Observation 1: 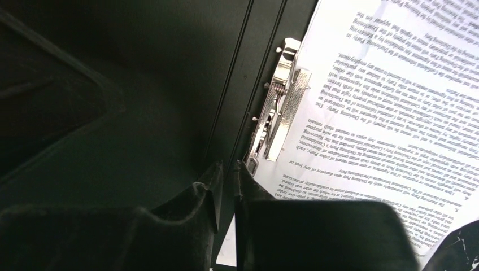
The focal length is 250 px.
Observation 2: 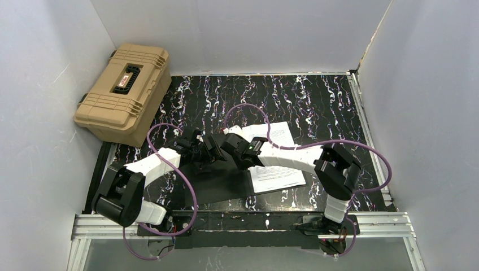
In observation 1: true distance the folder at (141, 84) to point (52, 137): 82 millimeters
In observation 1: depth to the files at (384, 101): 178 millimeters
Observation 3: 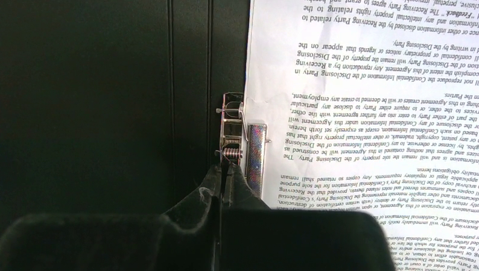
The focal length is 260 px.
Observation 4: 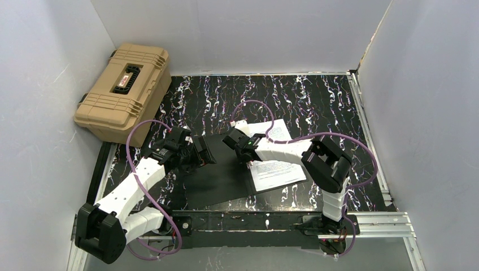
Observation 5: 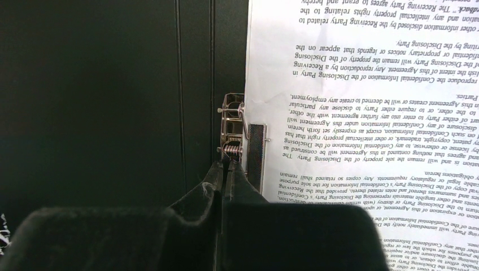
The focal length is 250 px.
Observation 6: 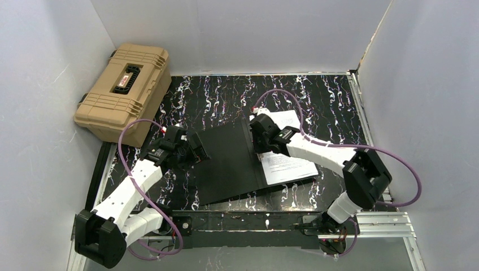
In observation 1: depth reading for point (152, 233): 46 millimeters
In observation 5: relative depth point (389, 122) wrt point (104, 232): 118 millimeters
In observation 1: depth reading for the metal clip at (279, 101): 171 millimeters
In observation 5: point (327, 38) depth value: 140 millimeters
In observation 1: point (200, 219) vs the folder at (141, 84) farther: the folder at (141, 84)
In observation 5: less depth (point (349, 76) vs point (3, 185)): point (349, 76)
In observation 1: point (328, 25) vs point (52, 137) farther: point (328, 25)
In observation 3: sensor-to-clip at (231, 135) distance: 148 millimeters
